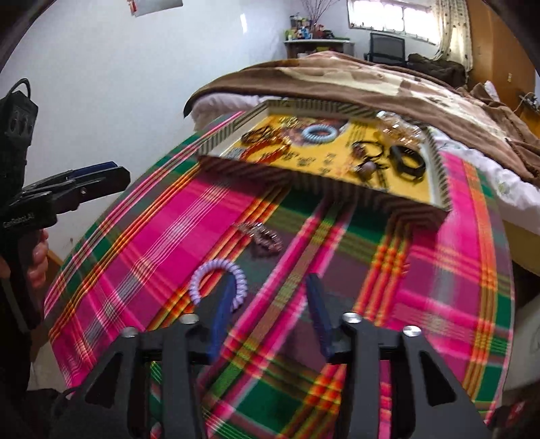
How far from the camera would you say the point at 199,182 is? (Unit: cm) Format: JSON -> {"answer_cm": 27.8}
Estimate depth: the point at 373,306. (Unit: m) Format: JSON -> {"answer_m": 0.141}
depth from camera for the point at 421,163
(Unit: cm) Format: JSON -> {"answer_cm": 21.8}
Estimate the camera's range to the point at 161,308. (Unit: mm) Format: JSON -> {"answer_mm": 165}
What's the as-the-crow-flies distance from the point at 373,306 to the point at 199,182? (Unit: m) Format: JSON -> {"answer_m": 0.259}
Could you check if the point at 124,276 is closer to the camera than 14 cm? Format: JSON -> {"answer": false}
